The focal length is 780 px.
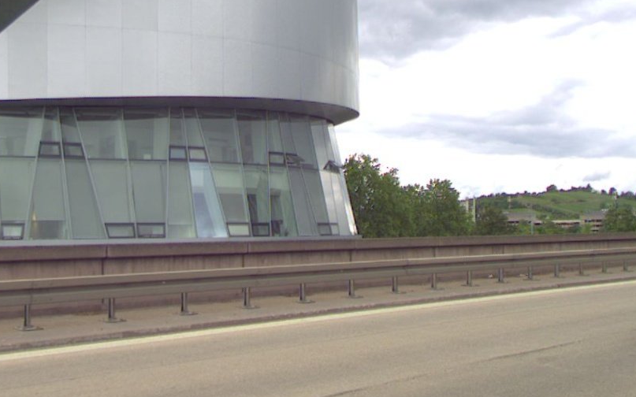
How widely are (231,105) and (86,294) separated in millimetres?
29944

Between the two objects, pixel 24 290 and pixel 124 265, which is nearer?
pixel 24 290

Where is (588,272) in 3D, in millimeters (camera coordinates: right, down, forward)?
(6568, 1790, 20860)

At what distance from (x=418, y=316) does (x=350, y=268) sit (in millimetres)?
2201

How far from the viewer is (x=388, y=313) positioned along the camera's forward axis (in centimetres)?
1240

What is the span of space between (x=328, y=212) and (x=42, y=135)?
16585 millimetres

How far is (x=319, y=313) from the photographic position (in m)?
12.2

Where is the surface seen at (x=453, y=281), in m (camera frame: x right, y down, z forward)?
(2.83, 1.72, 17.53)

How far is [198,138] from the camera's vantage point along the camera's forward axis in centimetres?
3765

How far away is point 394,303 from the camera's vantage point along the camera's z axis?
44.9 feet

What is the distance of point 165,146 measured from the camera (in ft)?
119

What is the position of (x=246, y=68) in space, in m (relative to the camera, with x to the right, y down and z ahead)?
(-3.51, -6.08, 38.08)

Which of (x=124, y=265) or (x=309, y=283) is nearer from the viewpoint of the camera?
(x=124, y=265)

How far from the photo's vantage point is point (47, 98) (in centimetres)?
3354

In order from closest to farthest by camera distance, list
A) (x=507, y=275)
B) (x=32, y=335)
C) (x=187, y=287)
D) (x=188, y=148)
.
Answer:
(x=32, y=335)
(x=187, y=287)
(x=507, y=275)
(x=188, y=148)

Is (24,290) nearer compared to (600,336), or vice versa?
(24,290)

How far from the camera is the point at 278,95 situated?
39557mm

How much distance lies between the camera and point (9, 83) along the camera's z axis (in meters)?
32.5

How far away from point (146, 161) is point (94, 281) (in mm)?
26299

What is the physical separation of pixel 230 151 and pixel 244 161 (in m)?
0.96

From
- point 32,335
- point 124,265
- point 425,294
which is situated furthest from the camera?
point 425,294

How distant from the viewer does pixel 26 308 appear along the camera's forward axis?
10.7 metres

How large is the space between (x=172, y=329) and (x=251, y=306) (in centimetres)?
219
